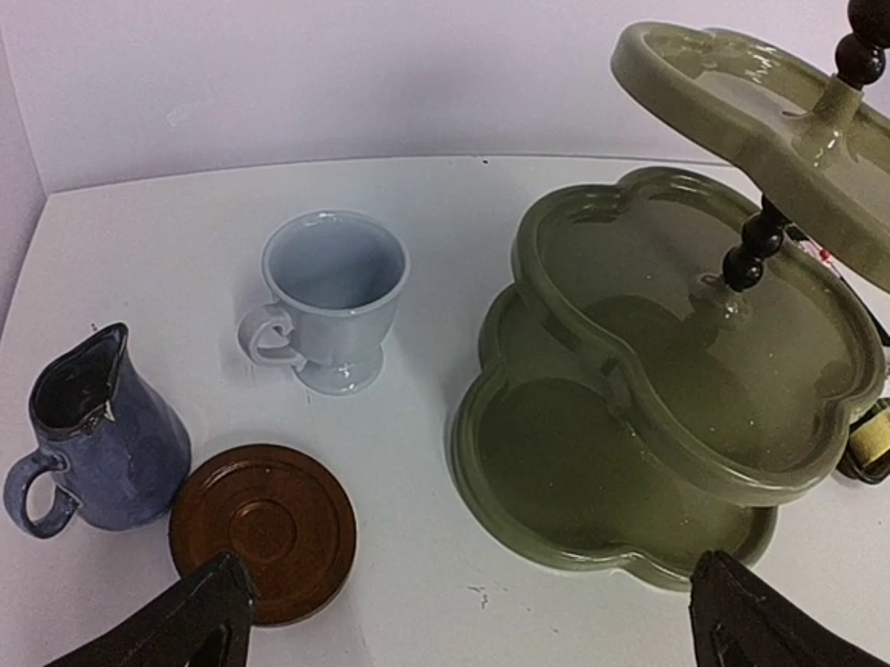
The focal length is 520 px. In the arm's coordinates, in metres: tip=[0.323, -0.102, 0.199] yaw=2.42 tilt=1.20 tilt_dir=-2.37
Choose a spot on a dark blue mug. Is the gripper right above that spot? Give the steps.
Dark blue mug: pixel (100, 436)
Spot straight below the gripper: (395, 665)
Error right in the picture ≈ -0.163 m
Error up in the picture ≈ 0.073 m
Picture right, in the arm's axes = (cos(yaw), sin(yaw)) = (cos(2.42), sin(2.42)) = (-0.751, 0.661)
Picture up, in the arm's axes = (-sin(yaw), cos(yaw)) = (-0.661, -0.751)
Move = error right × picture right + error up × picture up = -0.163 × (-0.751, 0.661) + 0.073 × (-0.661, -0.751) = (0.074, -0.163) m
New position = tip + move = (0.323, -0.102) + (0.074, -0.163) = (0.397, -0.265) m
Distance to move = √(0.074² + (-0.163)²) = 0.179 m
Lined up (within 0.02 m)? 0.179 ≥ 0.02, so no
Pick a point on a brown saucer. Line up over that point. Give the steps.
Brown saucer: pixel (263, 528)
Spot straight below the gripper: (395, 665)
Error right in the picture ≈ -0.081 m
Error up in the picture ≈ 0.068 m
Picture right, in the arm's axes = (cos(yaw), sin(yaw)) = (cos(2.42), sin(2.42)) = (-0.751, 0.661)
Picture up, in the arm's axes = (-sin(yaw), cos(yaw)) = (-0.661, -0.751)
Move = error right × picture right + error up × picture up = -0.081 × (-0.751, 0.661) + 0.068 × (-0.661, -0.751) = (0.016, -0.105) m
New position = tip + move = (0.323, -0.102) + (0.016, -0.105) = (0.339, -0.207) m
Distance to move = √(0.016² + (-0.105)²) = 0.106 m
Lined up before the move (within 0.02 m)? 0.106 ≥ 0.02, so no
